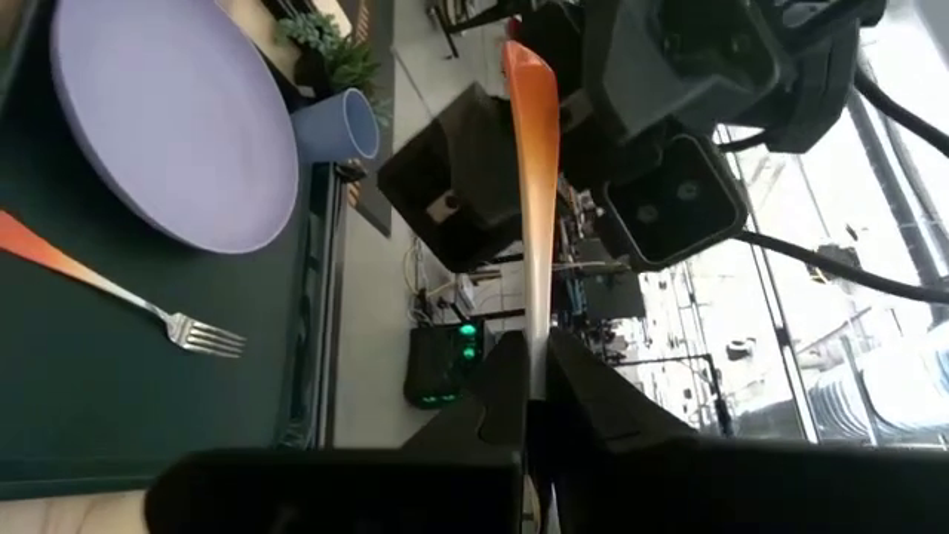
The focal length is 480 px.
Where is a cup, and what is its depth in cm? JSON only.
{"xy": [340, 122], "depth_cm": 59.7}
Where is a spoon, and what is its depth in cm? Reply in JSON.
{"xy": [530, 141], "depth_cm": 10.9}
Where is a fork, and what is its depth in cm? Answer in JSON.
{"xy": [134, 301], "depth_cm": 37.9}
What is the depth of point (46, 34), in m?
0.34
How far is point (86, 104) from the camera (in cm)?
36.9
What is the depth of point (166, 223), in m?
0.40
